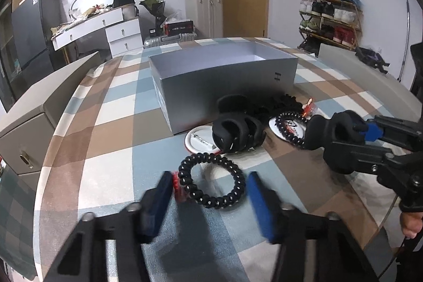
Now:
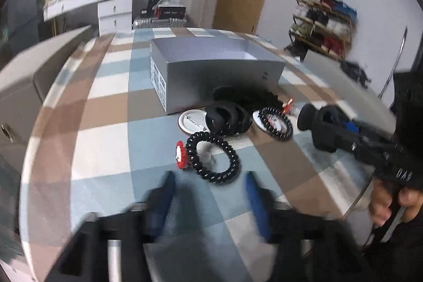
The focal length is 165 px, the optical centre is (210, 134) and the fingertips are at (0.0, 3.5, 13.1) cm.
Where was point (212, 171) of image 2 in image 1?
[215, 196]
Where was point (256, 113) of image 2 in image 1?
[272, 121]
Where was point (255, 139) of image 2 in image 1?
[273, 151]
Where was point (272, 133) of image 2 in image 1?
[292, 141]
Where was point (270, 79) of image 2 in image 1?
[284, 80]
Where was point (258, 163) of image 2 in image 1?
[278, 179]
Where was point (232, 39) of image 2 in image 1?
[238, 44]
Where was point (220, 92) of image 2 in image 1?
[226, 103]
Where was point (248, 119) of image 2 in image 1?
[262, 129]
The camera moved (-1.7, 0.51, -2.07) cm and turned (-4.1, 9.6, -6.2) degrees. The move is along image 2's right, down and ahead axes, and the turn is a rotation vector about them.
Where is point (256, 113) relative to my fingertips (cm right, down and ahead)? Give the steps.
Match in image 1: (272, 121)
Lens distortion: too large to triangulate
Estimated depth ≈ 20.2 cm
Right of the camera ≈ 5.8 cm
Down from the camera ≈ -2.7 cm
Offset = (right, down, depth) - fingertips = (5.8, -2.7, 20.2) - (0.0, 3.5, 13.1) = (5.8, -6.2, 7.1) cm
Is that point where the fingertips would close? no
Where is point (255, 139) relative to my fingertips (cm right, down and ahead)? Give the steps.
Match in image 1: (273, 151)
Lens distortion: too large to triangulate
Estimated depth ≈ 18.2 cm
Right of the camera = (x - centre x) × depth / focal length = (255 - 210) × 18.2 / 165 = 5.0 cm
Down from the camera = (y - centre y) × depth / focal length = (139 - 134) × 18.2 / 165 = 0.6 cm
Offset = (right, down, depth) - fingertips = (5.0, 0.6, 18.2) - (0.0, 3.5, 13.1) = (5.0, -2.9, 5.1) cm
Is that point where the fingertips would close? no
